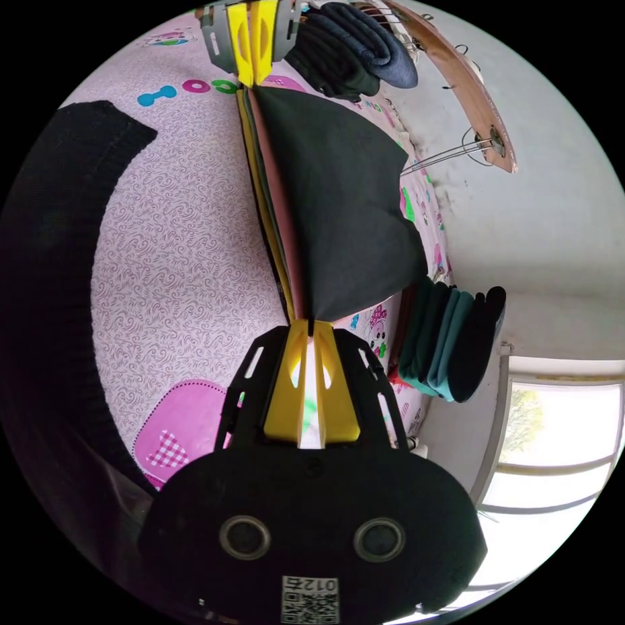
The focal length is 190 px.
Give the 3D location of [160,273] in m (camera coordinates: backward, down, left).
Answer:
(-0.126, -0.033, 0.126)

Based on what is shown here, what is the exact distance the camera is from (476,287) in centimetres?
113.2

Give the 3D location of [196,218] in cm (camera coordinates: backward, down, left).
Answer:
(-14.2, -8.7, 10.6)

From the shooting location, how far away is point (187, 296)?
0.142m

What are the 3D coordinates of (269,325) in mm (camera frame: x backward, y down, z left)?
(-198, 14, 47)

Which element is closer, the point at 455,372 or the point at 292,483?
the point at 292,483

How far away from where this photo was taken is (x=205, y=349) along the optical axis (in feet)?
0.498

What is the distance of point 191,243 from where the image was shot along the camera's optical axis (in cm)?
14.2

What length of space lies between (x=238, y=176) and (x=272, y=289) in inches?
5.17

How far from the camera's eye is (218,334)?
0.526 feet

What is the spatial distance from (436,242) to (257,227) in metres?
1.027

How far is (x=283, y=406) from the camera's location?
0.214 ft

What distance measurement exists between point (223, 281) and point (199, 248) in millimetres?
38

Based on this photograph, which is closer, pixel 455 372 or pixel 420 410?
pixel 455 372

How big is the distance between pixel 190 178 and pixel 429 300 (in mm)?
502

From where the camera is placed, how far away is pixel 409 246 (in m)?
0.312

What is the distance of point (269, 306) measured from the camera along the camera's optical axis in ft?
0.652

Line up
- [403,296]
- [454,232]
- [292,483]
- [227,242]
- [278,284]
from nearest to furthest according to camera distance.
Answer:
[292,483] → [227,242] → [278,284] → [403,296] → [454,232]

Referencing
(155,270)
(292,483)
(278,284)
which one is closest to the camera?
(292,483)

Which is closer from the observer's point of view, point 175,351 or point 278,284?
point 175,351

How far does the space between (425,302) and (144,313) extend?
1.695 ft

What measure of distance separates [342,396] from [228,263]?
0.156 metres

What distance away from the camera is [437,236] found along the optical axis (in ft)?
2.842
